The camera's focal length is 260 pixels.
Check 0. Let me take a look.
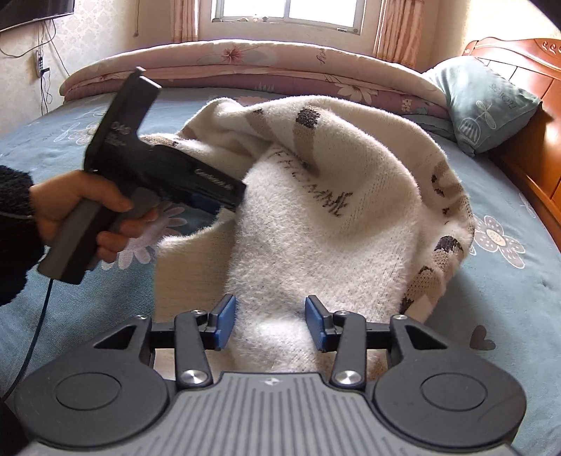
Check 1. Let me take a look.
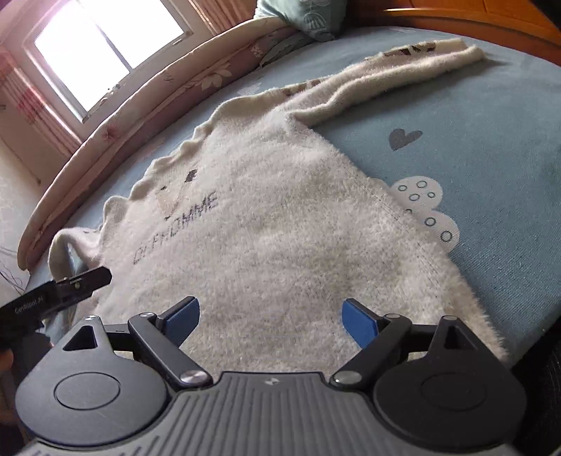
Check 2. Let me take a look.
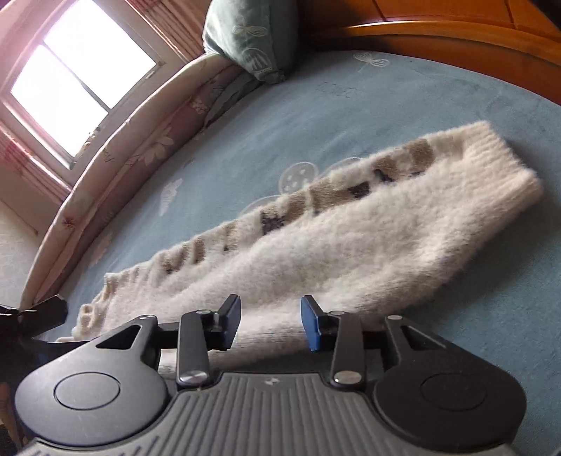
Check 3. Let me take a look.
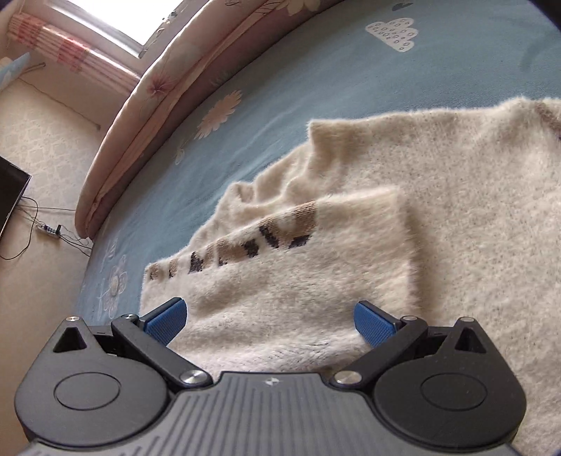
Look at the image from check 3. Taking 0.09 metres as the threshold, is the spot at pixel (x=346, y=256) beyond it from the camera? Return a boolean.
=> true
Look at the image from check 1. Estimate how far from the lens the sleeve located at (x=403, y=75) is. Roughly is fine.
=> about 0.27 metres
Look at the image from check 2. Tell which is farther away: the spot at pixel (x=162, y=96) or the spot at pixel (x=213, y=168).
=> the spot at pixel (x=162, y=96)
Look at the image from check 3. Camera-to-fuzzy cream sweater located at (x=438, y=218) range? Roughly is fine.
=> about 0.13 metres
